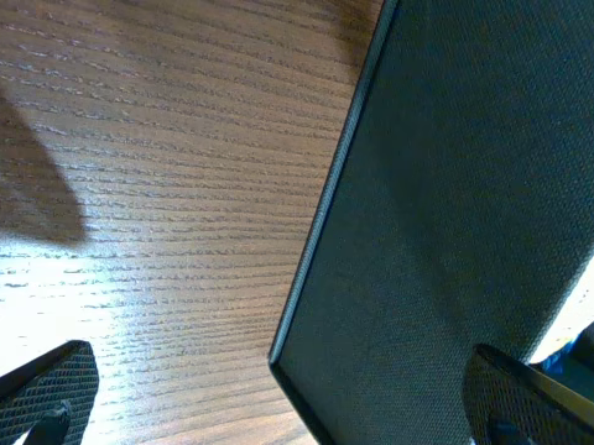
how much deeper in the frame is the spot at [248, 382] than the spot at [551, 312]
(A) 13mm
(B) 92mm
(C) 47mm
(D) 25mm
B
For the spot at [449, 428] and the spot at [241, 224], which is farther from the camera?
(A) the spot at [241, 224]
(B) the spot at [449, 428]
A
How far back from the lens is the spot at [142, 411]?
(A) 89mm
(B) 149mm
B
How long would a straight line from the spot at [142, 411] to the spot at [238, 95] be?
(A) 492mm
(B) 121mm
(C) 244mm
B
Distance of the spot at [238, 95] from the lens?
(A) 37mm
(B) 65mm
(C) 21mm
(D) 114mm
D
